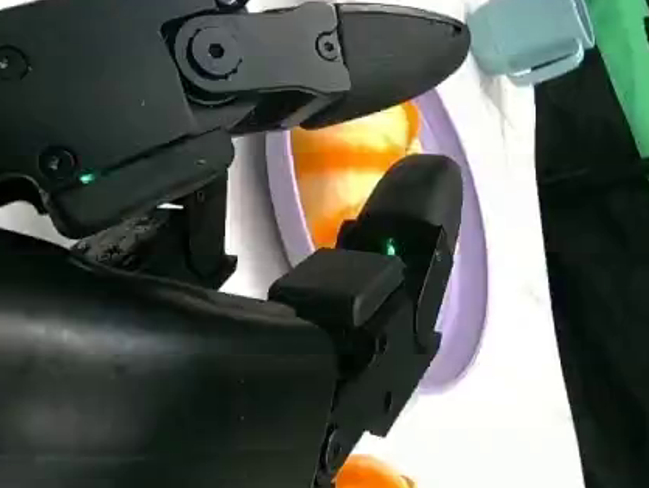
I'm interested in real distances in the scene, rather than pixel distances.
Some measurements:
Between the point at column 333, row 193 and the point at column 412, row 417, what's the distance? Roughly 12 centimeters.
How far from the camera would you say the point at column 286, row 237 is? Roughly 22 centimeters.
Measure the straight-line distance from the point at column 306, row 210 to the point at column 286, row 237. Roughly 2 centimeters.
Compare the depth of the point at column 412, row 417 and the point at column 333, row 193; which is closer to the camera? The point at column 333, row 193.
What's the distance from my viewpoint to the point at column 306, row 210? Roughly 24 centimeters.
